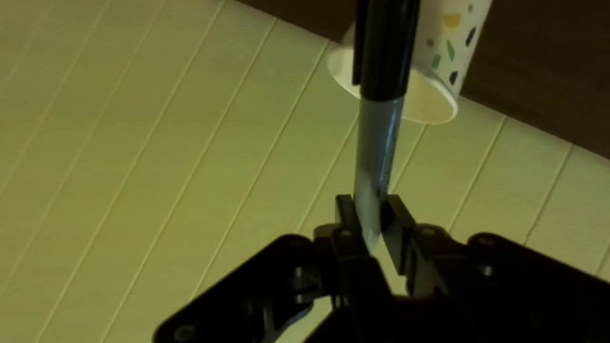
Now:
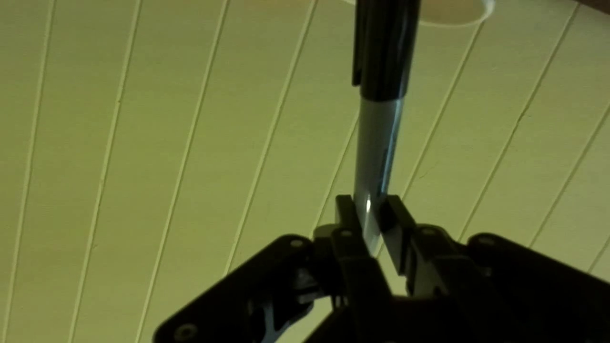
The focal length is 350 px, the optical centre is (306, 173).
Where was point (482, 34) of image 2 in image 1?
[493, 157]
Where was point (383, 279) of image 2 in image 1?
on the gripper
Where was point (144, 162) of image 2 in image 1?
[199, 225]
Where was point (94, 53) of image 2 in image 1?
[187, 137]
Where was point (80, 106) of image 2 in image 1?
[165, 173]
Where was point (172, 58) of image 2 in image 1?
[242, 147]
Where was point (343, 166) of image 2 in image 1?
hidden
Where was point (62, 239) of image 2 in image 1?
[111, 283]
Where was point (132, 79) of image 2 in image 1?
[209, 158]
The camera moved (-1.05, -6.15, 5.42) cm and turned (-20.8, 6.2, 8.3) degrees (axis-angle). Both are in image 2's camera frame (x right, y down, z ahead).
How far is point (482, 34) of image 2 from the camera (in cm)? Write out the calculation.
Same point in image 1: (493, 157)
Lens distortion: small
Without the rotation = (493, 157) rotated by (20.8, -6.2, -8.3) degrees = (449, 0)
Disparity in y = 0 − 34 = -34 px
Pixels from centre = 0 − 173 = -173 px
Depth = (focal length × move down − pixels from centre × move ahead) ÷ disparity = (350 × (-6.15) − (-173) × 5.42) ÷ (-34) = (-2152.5 − (-937.66)) ÷ (-34) = -1214.84 ÷ (-34) = 35.7 cm
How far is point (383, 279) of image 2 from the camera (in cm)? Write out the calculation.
Same point in image 1: it moves with the camera, so can't triangulate
Depth ≈ 9.4 cm
